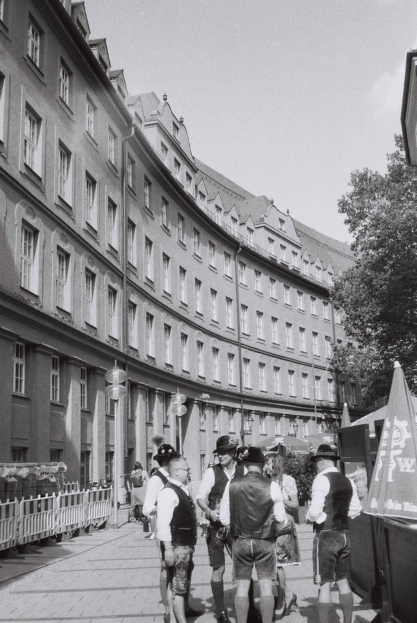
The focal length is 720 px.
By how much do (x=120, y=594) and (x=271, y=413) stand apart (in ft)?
131

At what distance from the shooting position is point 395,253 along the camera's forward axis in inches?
1176

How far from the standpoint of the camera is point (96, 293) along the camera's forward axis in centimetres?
2725

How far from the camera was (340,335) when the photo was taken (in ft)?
200

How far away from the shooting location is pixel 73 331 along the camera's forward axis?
24.0m

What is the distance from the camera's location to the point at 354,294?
33.0 metres

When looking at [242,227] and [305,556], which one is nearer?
[305,556]

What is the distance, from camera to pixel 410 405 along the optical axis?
675 centimetres

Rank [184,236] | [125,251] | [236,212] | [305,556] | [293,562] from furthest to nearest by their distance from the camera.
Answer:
[236,212], [184,236], [125,251], [305,556], [293,562]

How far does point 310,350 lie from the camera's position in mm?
55250

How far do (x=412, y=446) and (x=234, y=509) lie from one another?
1806 mm

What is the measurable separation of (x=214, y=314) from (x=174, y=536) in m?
36.1

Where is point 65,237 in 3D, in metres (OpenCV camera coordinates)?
(-4.82, -2.49, 24.34)

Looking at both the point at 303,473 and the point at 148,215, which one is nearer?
the point at 303,473

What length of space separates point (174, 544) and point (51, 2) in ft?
69.4

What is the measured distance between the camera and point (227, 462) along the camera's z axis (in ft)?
27.9

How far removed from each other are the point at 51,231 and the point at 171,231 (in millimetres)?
14825

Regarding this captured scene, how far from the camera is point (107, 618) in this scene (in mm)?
8070

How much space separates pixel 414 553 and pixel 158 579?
219 inches

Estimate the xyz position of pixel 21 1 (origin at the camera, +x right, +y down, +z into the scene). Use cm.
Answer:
(-567, -941, 2195)

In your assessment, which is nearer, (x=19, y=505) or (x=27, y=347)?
(x=19, y=505)

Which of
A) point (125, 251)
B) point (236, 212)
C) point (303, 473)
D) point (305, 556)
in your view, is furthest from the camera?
point (236, 212)

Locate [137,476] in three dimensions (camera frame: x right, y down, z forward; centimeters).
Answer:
(-210, 486, 2127)
